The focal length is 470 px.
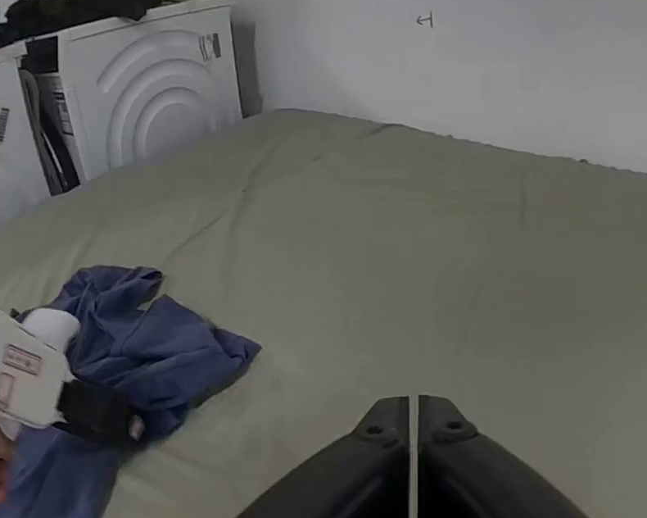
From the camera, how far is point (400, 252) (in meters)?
0.64

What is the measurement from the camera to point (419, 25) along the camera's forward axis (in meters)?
1.05

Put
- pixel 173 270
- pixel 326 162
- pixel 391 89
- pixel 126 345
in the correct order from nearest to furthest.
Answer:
pixel 126 345 < pixel 173 270 < pixel 326 162 < pixel 391 89

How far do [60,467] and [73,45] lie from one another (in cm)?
94.4

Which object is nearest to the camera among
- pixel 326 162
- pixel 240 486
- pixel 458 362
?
pixel 240 486

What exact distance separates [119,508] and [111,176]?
31.60 inches

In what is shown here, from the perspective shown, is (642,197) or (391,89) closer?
(642,197)

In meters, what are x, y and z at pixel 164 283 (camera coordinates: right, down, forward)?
(-0.222, 0.036, 0.632)

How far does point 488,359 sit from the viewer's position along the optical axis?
0.45 meters

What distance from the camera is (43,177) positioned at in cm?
99.8

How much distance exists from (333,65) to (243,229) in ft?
2.52

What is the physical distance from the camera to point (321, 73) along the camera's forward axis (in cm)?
132.5

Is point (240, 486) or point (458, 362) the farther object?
point (458, 362)

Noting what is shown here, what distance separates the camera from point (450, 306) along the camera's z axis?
530 mm

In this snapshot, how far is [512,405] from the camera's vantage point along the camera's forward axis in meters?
0.40

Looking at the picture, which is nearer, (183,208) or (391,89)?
(183,208)

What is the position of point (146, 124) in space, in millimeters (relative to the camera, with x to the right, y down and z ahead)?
(-490, -347, 1180)

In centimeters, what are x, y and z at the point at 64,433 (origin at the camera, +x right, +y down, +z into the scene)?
(-27.0, 18.1, 41.8)

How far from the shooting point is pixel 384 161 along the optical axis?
0.93 meters

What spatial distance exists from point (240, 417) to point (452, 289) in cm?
29.2

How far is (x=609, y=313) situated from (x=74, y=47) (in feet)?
3.90

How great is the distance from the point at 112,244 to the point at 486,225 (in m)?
0.61

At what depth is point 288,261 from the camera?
646 mm
